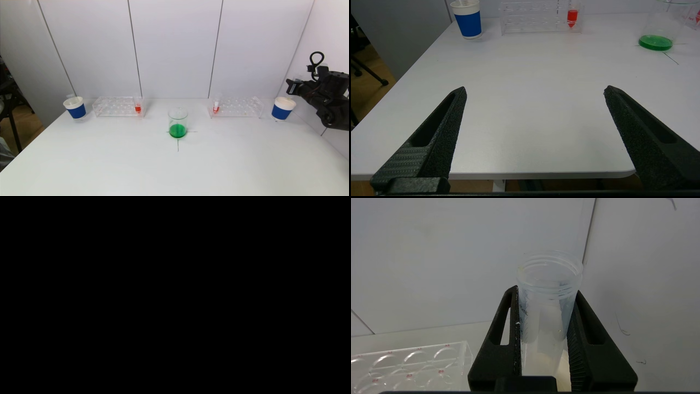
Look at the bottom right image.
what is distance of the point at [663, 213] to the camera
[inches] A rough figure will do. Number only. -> 6
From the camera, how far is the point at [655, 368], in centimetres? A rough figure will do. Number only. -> 18
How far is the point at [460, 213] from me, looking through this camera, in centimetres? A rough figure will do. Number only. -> 23
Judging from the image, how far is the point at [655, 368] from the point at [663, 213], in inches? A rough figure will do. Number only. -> 6
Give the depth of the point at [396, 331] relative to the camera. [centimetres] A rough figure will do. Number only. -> 35
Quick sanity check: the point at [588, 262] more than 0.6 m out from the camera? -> Nope
